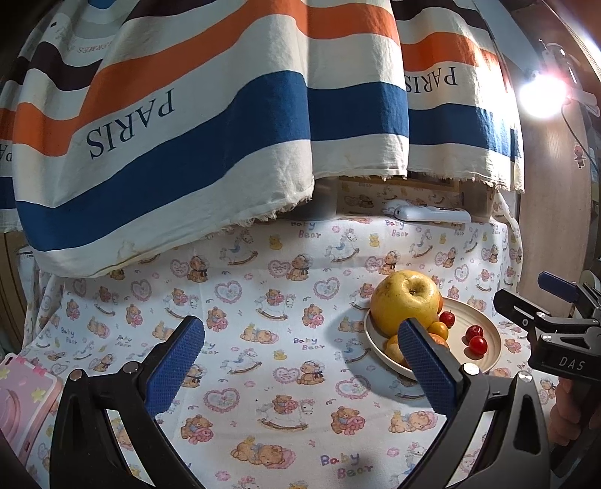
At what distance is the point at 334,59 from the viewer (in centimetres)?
20.1

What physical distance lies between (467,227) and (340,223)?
24.6 cm

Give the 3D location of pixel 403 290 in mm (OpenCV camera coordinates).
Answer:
(120, 45, 245)

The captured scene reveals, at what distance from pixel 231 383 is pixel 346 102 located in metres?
0.329

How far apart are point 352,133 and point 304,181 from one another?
10.7 centimetres

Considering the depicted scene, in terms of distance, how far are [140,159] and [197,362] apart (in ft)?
0.773

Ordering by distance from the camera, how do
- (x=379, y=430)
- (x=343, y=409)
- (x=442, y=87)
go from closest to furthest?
(x=379, y=430) < (x=343, y=409) < (x=442, y=87)

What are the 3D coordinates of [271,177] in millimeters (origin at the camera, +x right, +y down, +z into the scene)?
(-21, -54, 164)

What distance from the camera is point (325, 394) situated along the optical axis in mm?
194

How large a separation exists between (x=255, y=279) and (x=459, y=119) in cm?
37.2

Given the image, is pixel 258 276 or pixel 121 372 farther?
pixel 258 276

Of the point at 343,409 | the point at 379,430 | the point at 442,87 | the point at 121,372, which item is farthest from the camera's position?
the point at 442,87

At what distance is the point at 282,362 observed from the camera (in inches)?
9.53

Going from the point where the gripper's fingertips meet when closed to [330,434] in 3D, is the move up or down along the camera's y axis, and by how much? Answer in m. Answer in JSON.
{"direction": "down", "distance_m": 0.118}

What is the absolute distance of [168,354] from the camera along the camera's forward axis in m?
0.072

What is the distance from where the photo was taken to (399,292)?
0.803ft

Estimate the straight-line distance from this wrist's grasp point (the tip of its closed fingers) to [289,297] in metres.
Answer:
0.176

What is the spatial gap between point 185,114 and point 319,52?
0.564 ft

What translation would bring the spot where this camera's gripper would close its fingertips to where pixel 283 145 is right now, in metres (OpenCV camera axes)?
(-0.011, -0.114, 0.030)

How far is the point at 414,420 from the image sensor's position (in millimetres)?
147

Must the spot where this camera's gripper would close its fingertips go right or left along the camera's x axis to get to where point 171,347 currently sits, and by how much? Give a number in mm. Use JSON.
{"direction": "left", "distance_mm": 51}

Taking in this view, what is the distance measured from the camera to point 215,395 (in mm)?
185

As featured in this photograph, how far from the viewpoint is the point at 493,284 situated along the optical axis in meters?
0.331

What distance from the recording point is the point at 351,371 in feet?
0.735

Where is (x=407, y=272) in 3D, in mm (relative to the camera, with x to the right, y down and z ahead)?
(134, 27, 263)

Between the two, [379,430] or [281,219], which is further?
[281,219]
